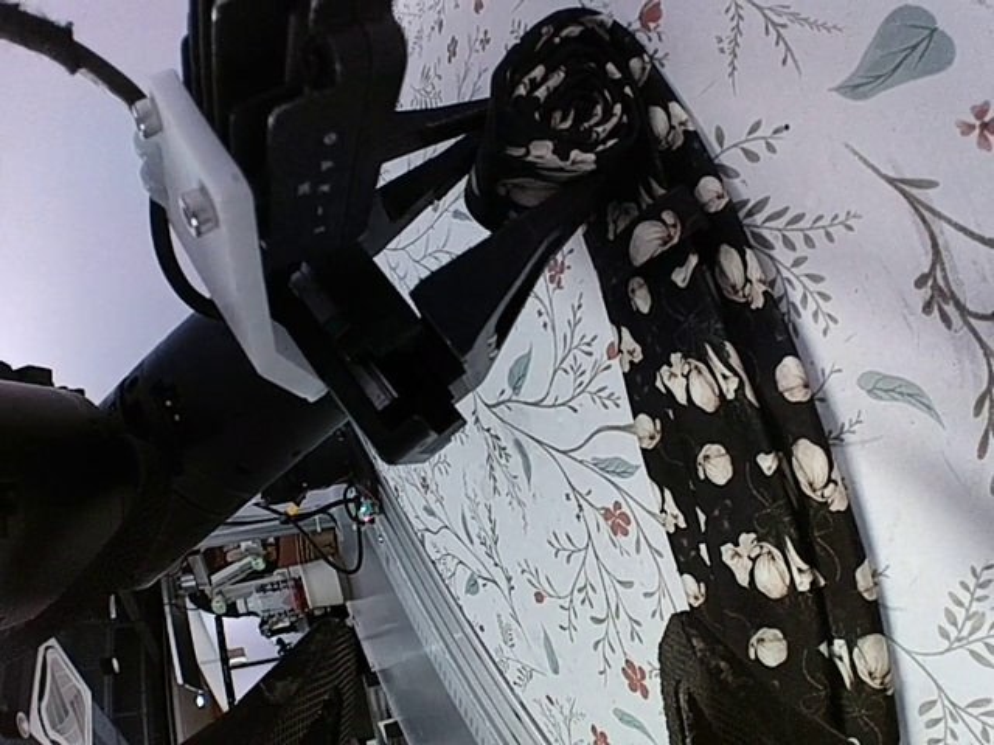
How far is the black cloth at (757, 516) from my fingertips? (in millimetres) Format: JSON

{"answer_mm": 80}

